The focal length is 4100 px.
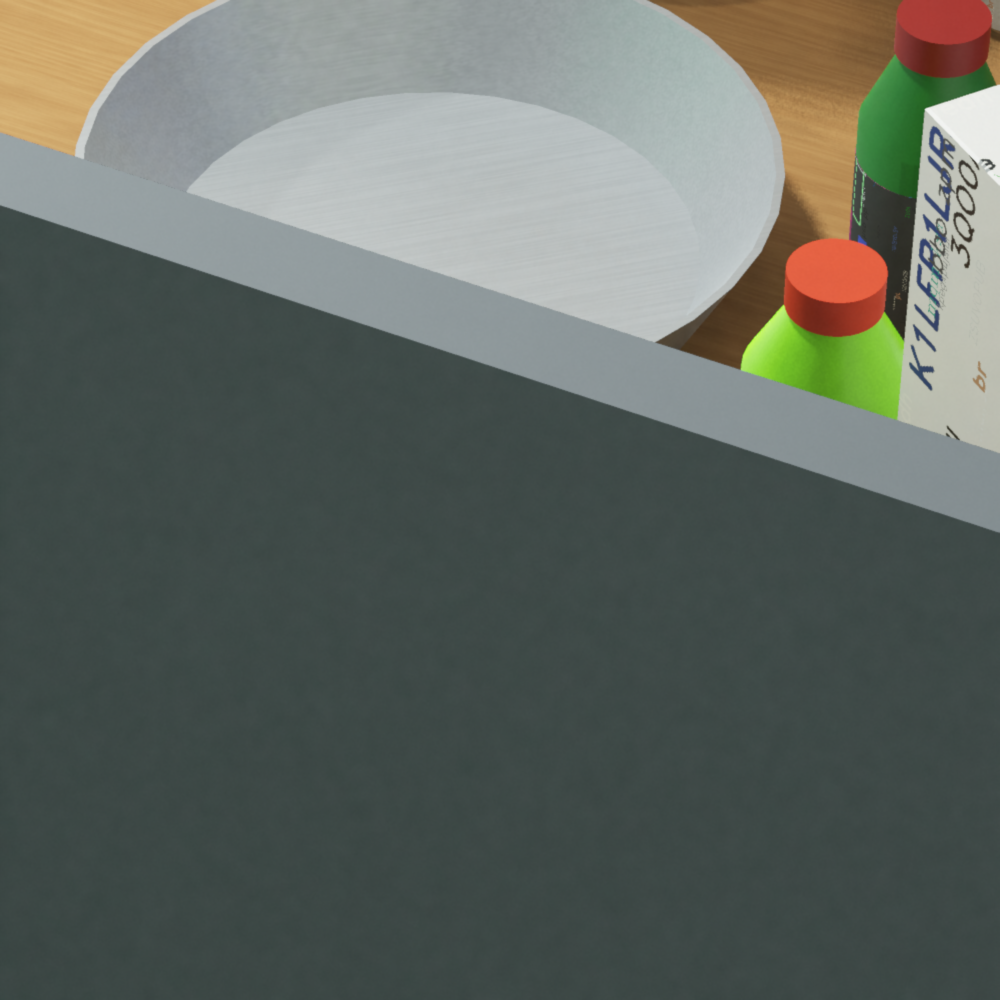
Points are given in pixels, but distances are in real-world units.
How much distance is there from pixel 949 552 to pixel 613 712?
9.7cm

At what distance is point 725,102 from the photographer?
142.4 centimetres

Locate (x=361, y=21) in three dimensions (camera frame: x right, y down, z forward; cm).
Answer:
(-5.0, -17.2, 147.3)

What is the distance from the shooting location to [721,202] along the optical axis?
55.60 inches

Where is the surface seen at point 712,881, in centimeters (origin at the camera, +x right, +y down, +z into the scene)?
(4.3, 7.8, 83.4)

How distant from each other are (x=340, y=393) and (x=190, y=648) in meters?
0.094

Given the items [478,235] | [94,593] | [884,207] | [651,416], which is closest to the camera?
[651,416]

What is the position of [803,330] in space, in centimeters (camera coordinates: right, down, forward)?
(9.0, -5.0, 121.6)

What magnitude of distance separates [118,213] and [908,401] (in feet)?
1.427

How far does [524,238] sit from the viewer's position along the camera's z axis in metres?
1.419

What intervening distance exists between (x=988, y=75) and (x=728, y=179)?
13.4 centimetres

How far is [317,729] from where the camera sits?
2.830 feet

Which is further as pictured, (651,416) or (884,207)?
(884,207)

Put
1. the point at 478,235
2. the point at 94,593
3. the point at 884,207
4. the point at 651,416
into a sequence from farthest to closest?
1. the point at 478,235
2. the point at 884,207
3. the point at 94,593
4. the point at 651,416

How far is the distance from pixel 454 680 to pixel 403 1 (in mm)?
677

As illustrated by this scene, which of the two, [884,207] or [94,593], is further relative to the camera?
[884,207]

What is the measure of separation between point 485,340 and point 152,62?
0.678 meters

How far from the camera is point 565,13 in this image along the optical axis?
1466 mm

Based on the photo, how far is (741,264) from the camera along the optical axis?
1.344m

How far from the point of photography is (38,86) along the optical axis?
1.490 meters

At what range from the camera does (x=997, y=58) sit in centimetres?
150.3

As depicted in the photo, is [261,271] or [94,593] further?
[94,593]

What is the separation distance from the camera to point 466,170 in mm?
1447
